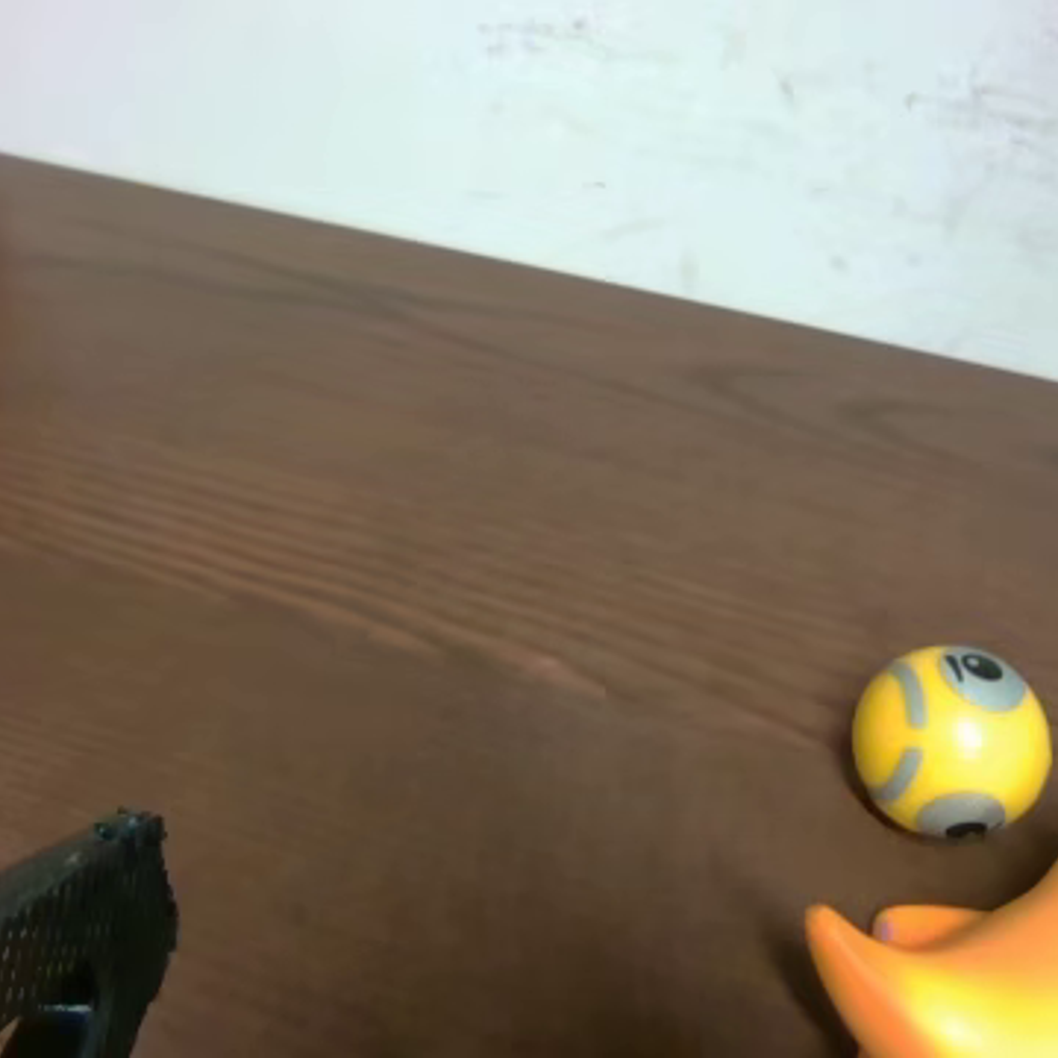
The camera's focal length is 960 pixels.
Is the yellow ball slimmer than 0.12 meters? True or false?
True
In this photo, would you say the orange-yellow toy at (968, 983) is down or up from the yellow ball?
Down
